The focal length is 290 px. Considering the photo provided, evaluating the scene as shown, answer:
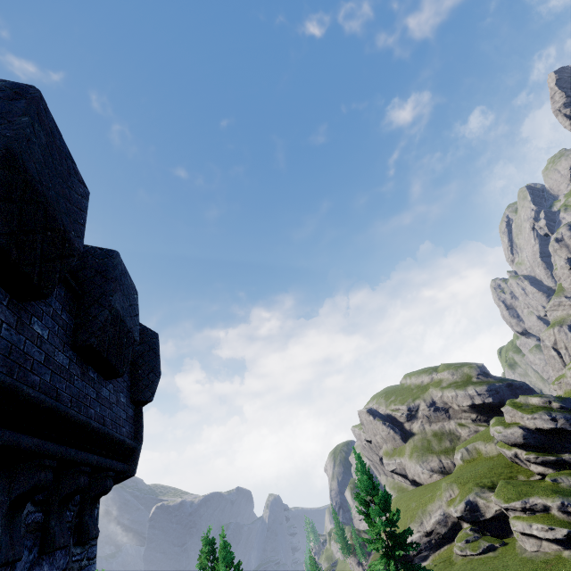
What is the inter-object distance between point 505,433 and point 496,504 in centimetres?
979

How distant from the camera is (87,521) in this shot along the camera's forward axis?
4340 millimetres

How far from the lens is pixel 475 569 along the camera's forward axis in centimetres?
3556

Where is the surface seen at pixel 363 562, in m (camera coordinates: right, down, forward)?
(18.68, 66.28, 68.31)

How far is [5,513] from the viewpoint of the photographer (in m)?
2.85

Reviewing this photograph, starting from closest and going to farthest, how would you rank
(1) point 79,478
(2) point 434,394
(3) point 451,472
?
(1) point 79,478, (3) point 451,472, (2) point 434,394

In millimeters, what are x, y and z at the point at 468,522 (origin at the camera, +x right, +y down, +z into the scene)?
(28136, 36351, 43812)

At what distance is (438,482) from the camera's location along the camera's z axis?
55438 millimetres

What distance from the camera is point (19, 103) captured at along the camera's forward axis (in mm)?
2738

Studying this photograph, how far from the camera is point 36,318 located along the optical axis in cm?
323

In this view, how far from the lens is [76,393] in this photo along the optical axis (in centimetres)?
386

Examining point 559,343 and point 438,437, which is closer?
point 438,437

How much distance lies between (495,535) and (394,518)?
31.2 meters

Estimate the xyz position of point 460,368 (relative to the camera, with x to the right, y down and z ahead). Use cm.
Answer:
(4540, 2160, 7394)

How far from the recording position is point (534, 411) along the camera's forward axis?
4228 cm

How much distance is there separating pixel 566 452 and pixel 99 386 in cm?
5912

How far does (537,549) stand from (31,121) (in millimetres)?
56793

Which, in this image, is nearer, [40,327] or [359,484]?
[40,327]

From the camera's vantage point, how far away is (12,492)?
2.94m

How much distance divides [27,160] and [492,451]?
71.4 meters

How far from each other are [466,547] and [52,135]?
60562 mm

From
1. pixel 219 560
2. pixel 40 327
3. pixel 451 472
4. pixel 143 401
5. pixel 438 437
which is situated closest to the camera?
pixel 40 327
